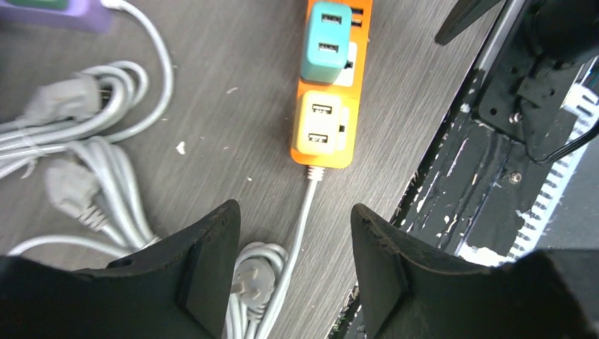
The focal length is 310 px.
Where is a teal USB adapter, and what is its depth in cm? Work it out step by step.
Location: (329, 22)
Edges: (304, 40), (348, 45)
Span in pixels = sqrt((348 - 304)^2 + (45 - 40)^2) = 44 px
True span: about 2.7 cm
Depth = focal length * true span / span in pixels = 310 * 2.7 / 44 = 19.0 cm
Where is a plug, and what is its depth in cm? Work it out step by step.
Location: (65, 100)
Edges: (29, 102), (99, 95)
Span in pixels = sqrt((99 - 29)^2 + (102 - 95)^2) = 70 px
True span: about 5.0 cm
Depth = focal length * true span / span in pixels = 310 * 5.0 / 70 = 22.1 cm
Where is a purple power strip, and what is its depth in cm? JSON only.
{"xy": [86, 15], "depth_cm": 22.1}
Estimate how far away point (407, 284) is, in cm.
7.0
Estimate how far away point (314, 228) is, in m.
0.270
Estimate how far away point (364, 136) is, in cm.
26.9
